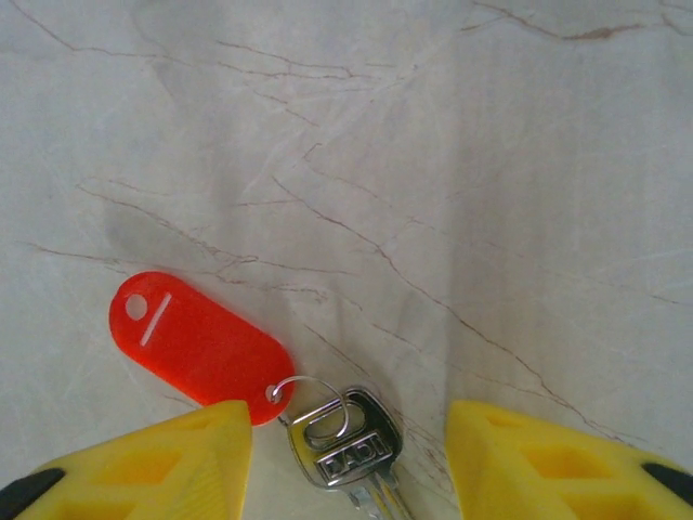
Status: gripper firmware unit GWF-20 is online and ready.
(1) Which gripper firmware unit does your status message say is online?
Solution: The unit online is GWF-20.
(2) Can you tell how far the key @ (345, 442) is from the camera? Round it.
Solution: 10 cm, roughly.
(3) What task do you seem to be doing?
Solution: picking up a tagged key
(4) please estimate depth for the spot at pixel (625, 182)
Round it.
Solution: Looks like 8 cm.
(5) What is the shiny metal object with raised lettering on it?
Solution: a key
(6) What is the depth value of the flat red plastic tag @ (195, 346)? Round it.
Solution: The camera is 10 cm from the flat red plastic tag @ (195, 346).
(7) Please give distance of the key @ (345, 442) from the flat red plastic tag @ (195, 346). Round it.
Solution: Roughly 4 cm in a straight line.
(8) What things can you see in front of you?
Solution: red tag, metal ring, key, marbled surface, yellow gripper fingers
